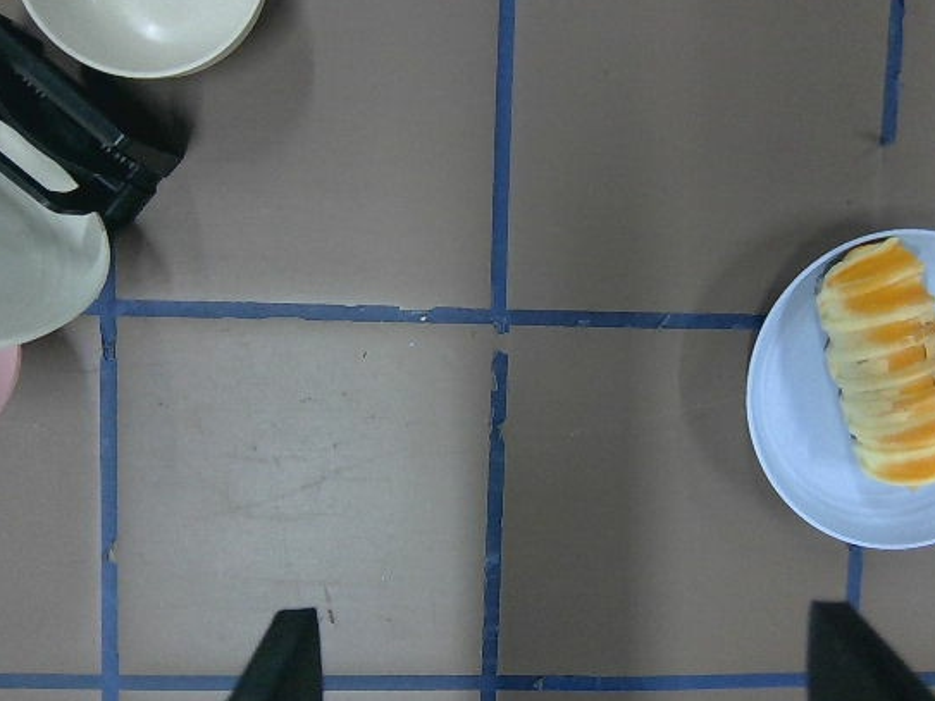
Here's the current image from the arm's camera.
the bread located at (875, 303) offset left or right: 8.2 in right
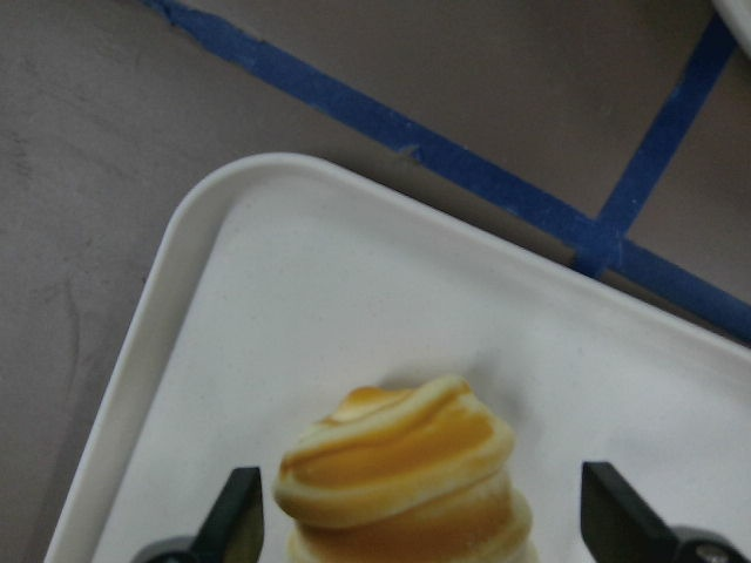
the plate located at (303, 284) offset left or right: 1.3 in left
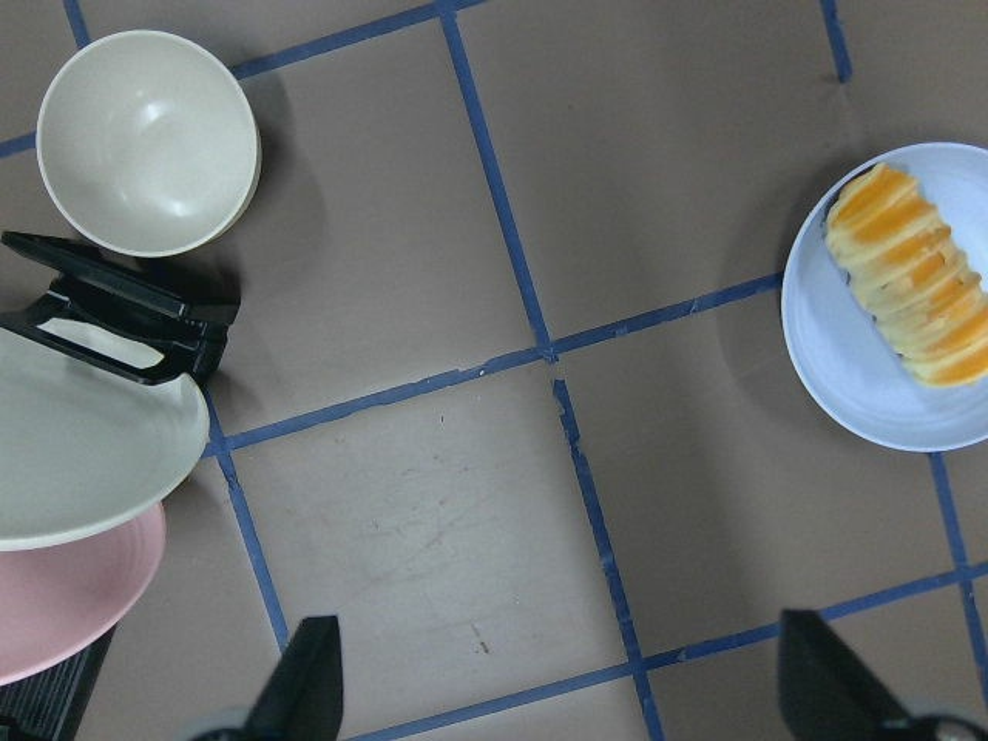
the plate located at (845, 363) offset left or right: 8.8 in right
